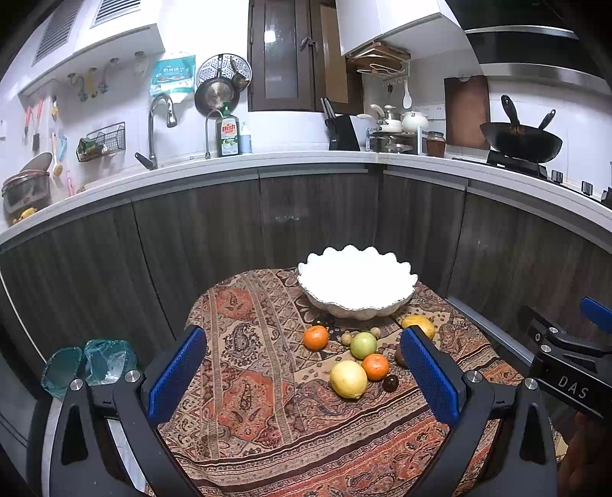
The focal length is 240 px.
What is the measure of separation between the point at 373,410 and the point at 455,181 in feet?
1.879

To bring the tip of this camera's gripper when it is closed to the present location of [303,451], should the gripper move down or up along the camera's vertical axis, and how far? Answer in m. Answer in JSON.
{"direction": "down", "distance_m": 0.216}

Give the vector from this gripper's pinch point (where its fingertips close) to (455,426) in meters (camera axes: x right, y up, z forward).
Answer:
(0.045, -0.014, -0.086)

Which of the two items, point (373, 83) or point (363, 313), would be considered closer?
point (363, 313)

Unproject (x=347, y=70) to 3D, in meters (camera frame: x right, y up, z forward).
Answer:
(0.296, 1.256, 1.168)

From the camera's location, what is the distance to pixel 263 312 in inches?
20.30

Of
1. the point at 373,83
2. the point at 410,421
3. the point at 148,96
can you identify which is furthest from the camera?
the point at 373,83

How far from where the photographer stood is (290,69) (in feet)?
3.376

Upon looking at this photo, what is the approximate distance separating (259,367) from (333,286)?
0.293 m

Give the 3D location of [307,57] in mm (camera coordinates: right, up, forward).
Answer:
(27, 1201, 1017)

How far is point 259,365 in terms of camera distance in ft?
1.236

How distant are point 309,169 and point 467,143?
0.841 meters

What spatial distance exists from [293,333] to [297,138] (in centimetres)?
108.5

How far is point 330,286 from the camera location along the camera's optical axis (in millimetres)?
586

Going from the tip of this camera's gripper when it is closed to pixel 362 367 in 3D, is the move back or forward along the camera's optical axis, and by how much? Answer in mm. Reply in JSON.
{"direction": "forward", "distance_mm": 191}

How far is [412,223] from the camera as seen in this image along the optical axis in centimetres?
70.3

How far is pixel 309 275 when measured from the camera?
58.6 cm

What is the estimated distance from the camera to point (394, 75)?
3.282ft

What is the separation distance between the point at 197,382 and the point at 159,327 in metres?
0.528

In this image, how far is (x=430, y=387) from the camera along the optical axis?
2.91 inches

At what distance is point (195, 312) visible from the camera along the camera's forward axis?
0.507 m

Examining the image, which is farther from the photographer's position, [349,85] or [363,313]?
[349,85]

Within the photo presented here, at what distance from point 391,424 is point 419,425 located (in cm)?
4.3

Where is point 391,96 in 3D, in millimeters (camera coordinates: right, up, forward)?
(541, 998, 1106)

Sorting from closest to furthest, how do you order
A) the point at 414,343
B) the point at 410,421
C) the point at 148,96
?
the point at 414,343 → the point at 410,421 → the point at 148,96

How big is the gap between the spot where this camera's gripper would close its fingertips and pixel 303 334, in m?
0.341

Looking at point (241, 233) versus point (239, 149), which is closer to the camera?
point (241, 233)
